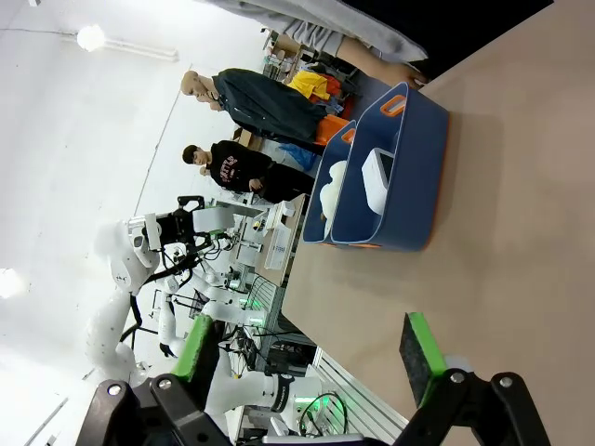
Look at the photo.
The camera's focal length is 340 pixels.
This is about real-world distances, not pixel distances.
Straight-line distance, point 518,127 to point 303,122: 1813 millimetres.
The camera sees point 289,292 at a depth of 1168 millimetres.
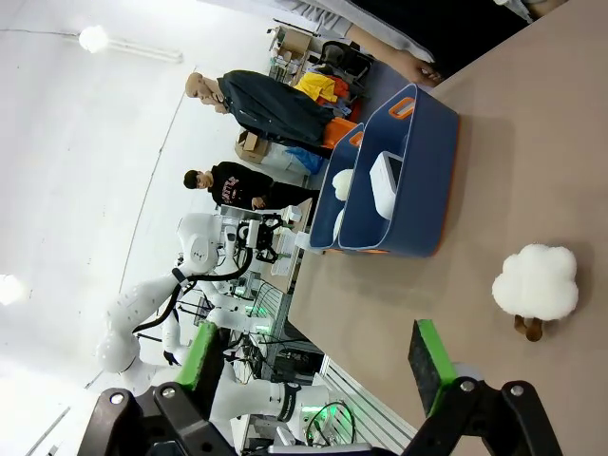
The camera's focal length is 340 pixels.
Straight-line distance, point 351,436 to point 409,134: 773 millimetres.
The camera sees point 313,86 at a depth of 3619 millimetres.
